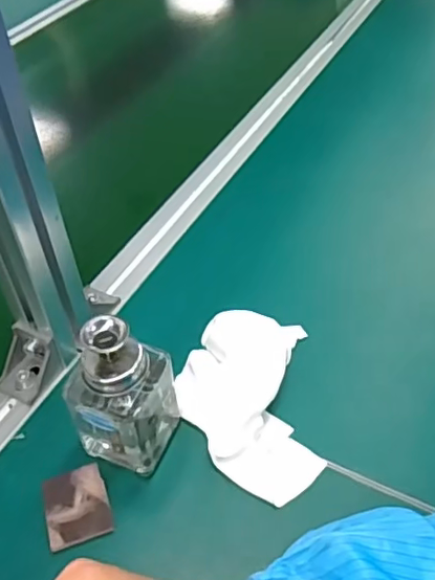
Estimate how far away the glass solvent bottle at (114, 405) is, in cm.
37.8
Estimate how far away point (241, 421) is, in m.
0.40
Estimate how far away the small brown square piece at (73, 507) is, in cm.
38.5
